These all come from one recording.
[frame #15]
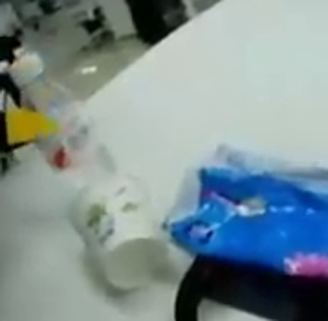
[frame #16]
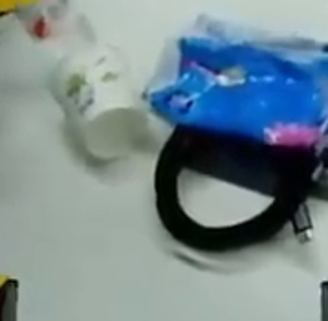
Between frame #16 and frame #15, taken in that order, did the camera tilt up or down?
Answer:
up
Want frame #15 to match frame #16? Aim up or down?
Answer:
down
